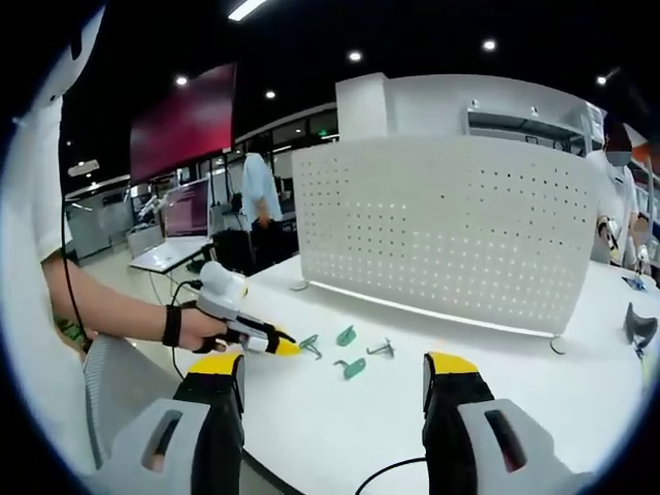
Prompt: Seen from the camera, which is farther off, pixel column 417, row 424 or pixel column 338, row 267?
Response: pixel column 338, row 267

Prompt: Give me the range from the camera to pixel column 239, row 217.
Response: approximately 2612 mm

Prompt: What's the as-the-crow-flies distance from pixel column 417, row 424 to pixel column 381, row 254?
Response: approximately 348 mm

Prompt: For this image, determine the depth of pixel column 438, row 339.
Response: approximately 364 mm

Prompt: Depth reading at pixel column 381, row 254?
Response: approximately 473 mm

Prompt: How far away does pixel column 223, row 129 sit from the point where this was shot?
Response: approximately 543 mm

